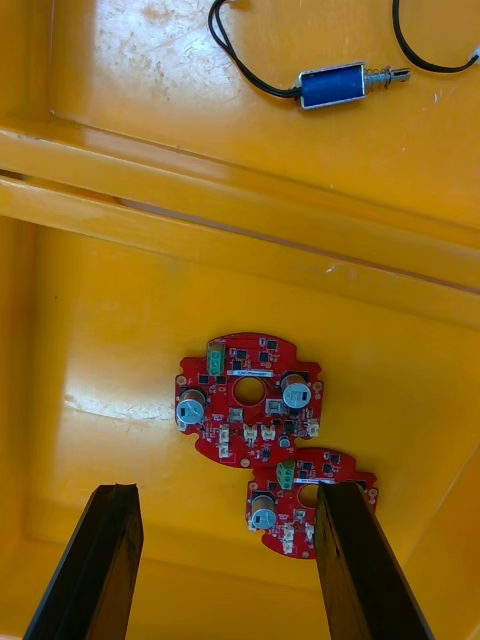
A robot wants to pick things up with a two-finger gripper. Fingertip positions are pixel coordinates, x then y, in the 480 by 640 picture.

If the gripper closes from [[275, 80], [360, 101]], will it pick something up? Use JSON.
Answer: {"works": false, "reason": "too_narrow"}

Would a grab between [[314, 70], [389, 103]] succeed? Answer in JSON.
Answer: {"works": false, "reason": "finger_hits_object"}

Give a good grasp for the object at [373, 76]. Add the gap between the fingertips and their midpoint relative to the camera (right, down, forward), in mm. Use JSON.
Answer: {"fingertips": [[321, 134], [325, 40]], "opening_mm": 40, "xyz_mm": [45, -106, 186]}

